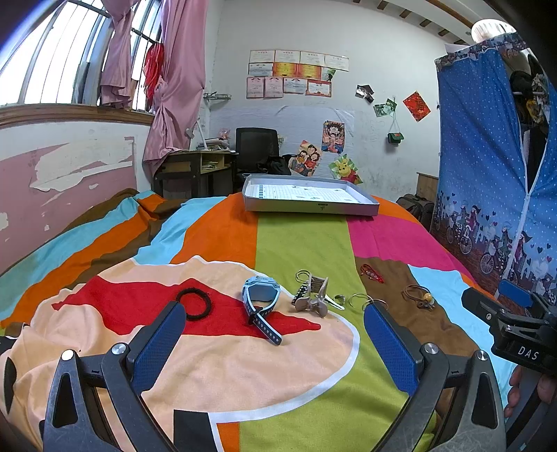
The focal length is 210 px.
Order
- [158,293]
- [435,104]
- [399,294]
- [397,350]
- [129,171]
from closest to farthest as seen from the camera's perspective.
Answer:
1. [397,350]
2. [158,293]
3. [399,294]
4. [129,171]
5. [435,104]

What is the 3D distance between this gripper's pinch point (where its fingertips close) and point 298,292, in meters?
0.233

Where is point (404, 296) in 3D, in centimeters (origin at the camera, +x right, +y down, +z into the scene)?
(23.6, 9.9, 33.2)

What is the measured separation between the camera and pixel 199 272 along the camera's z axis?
338 mm

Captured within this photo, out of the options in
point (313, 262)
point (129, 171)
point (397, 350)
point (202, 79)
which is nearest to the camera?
point (397, 350)

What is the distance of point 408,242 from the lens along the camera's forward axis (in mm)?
469

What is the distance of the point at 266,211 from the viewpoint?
1.578ft

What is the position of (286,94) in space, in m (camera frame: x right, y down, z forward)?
(0.119, -1.597, 1.915)

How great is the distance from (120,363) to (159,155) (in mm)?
1353

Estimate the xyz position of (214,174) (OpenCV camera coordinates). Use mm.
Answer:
(-687, -766, 2260)

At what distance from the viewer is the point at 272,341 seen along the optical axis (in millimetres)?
241

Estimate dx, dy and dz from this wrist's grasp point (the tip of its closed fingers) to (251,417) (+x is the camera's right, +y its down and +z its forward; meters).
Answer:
(-0.023, 0.132, 0.023)

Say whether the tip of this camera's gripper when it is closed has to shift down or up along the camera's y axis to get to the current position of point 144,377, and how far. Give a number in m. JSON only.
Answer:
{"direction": "down", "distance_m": 0.018}

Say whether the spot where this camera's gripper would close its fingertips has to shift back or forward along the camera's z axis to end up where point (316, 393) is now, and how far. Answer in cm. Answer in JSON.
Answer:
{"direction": "forward", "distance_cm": 4.7}

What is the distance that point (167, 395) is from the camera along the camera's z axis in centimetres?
15.3

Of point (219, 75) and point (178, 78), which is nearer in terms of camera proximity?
point (178, 78)

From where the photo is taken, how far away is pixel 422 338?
23.0 cm

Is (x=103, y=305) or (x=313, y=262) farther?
(x=313, y=262)

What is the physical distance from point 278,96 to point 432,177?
172.5 centimetres

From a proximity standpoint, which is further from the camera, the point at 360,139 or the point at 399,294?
the point at 360,139

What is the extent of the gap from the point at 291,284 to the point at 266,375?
0.634 ft

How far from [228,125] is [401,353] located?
247.8cm

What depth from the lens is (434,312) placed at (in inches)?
10.96

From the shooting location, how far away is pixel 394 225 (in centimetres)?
50.3

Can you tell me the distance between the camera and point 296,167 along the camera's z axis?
2.225 m

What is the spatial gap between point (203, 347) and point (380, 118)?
2.619m

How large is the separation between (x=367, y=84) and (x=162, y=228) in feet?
8.323
